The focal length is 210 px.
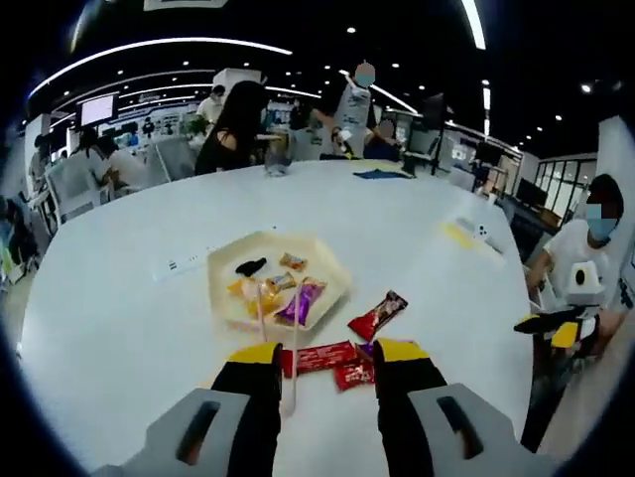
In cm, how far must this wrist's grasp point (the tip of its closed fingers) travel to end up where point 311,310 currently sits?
14.5

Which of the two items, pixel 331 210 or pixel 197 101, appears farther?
pixel 197 101

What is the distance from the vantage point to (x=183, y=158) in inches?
40.00

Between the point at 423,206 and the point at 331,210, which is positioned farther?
the point at 423,206

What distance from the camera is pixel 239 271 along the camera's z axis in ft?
0.997

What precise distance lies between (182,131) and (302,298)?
614.3 cm

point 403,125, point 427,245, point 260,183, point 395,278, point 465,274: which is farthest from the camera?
point 403,125

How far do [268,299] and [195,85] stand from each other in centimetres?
659.9

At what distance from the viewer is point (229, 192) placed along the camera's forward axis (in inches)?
24.24

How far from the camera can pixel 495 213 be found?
3.293 ft

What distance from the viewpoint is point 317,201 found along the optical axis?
0.619 meters

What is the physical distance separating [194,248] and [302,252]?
20.9 centimetres

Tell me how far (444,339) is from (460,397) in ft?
0.856

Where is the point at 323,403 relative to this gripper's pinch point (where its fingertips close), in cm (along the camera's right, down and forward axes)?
(0.3, 11.0, 4.4)

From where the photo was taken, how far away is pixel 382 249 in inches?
17.01

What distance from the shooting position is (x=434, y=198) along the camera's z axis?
0.902m

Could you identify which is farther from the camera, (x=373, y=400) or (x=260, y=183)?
(x=260, y=183)

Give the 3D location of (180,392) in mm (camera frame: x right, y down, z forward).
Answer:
(-151, 155, 141)

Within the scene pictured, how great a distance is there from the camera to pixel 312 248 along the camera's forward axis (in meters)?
0.369

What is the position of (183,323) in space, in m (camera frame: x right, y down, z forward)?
(-0.183, 0.103, 0.216)

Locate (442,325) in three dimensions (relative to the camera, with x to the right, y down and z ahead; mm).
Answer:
(182, 124, 269)

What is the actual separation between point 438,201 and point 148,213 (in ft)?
3.686

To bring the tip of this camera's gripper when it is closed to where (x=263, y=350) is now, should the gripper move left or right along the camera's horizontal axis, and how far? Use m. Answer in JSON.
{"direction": "left", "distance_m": 0.027}

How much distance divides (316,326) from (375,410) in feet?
0.428

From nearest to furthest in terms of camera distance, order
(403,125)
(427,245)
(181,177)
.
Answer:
(427,245), (181,177), (403,125)

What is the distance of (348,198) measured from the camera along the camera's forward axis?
681mm

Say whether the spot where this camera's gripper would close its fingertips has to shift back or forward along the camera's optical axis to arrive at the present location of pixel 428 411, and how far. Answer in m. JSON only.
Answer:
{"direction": "back", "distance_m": 0.083}
